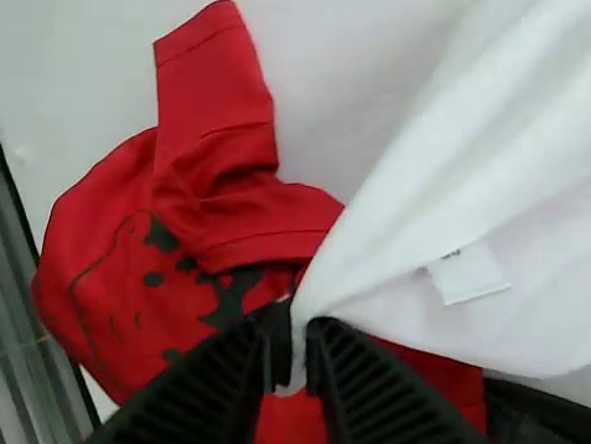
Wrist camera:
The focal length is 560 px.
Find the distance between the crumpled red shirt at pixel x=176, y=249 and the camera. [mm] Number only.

315

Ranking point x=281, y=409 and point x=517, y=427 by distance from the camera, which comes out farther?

point x=281, y=409

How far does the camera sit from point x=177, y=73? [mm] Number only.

340

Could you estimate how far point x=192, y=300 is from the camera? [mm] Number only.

307

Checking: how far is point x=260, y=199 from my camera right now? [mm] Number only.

320

